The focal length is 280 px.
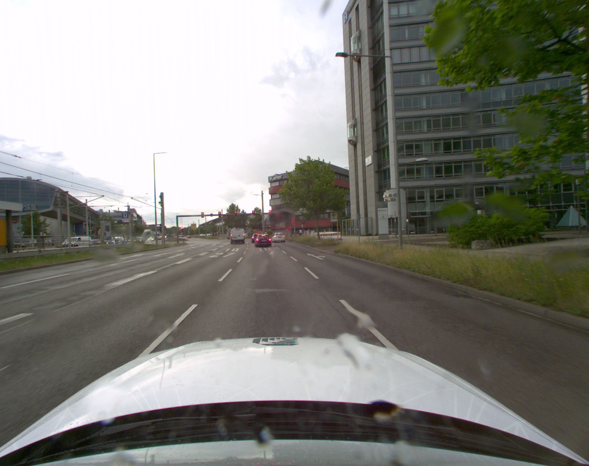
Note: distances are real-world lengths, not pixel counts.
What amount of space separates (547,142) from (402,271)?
5.63 metres

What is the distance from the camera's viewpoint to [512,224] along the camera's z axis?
17.7m

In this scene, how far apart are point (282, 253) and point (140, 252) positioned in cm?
1329

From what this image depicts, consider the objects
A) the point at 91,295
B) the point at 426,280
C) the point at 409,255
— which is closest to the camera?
the point at 91,295

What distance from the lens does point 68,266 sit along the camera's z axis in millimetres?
13449

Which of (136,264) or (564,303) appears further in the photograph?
(136,264)

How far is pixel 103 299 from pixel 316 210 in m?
28.5

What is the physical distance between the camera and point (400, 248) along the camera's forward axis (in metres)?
15.8

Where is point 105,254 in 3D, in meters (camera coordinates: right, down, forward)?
(-13.89, 1.56, 19.10)

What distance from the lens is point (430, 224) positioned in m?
43.3

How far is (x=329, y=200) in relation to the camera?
1203 inches

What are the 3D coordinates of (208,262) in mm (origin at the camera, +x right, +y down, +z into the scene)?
(-4756, 1571, 14673)

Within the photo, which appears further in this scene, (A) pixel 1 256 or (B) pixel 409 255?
(A) pixel 1 256

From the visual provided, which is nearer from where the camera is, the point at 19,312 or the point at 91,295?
the point at 19,312

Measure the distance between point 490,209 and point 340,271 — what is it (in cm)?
4054

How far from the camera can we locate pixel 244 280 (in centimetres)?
896

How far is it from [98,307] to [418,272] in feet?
30.6

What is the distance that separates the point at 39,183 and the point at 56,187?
12.1ft

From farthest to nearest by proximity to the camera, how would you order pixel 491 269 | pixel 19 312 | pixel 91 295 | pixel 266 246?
pixel 266 246 > pixel 491 269 > pixel 91 295 > pixel 19 312

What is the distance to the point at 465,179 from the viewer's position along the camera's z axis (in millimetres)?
42572

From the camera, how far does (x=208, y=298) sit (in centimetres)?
651

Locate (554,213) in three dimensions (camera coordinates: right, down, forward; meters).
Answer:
(35.88, -2.70, 41.70)

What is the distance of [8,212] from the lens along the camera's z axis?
533 inches
